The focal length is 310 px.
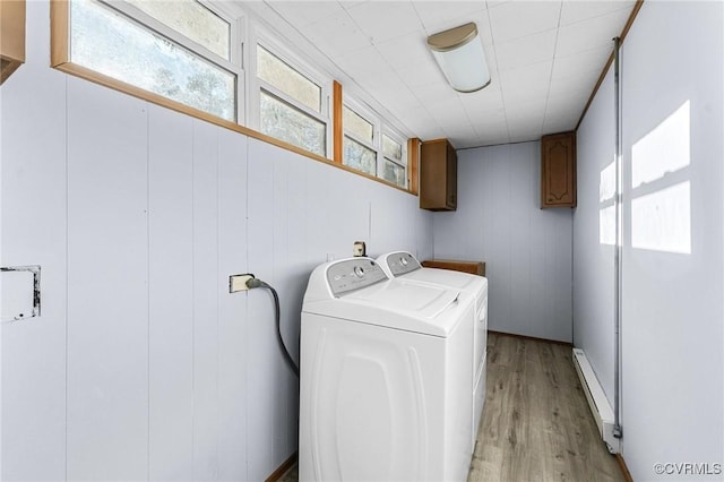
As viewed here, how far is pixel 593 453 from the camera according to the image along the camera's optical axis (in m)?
1.92

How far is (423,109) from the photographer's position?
2879mm

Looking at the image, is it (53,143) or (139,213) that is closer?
(53,143)

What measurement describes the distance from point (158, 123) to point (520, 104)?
2789 millimetres

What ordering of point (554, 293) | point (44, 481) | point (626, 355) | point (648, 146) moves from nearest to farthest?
point (44, 481), point (648, 146), point (626, 355), point (554, 293)

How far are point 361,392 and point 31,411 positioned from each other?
1074mm

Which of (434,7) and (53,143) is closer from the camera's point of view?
(53,143)

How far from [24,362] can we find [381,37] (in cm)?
206

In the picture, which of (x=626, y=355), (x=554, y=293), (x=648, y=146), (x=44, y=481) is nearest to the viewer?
(x=44, y=481)

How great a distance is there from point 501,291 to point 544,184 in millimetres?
1416

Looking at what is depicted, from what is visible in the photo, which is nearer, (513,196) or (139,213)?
(139,213)

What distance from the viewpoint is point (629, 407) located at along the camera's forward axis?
171 centimetres

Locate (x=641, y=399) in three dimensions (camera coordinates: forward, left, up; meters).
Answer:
(1.54, -1.37, -0.78)

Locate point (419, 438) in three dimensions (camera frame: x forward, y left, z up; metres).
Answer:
(1.28, -0.23, -0.80)

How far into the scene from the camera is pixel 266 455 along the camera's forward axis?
1.65 m

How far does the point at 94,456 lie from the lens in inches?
39.9

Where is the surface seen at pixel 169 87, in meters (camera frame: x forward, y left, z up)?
(1.29, 0.79, 0.63)

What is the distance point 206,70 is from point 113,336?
3.87 feet

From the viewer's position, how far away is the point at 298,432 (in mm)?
1886

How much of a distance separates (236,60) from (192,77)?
0.91ft

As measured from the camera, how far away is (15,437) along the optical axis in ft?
2.80

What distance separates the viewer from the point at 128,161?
42.6 inches

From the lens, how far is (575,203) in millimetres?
3439
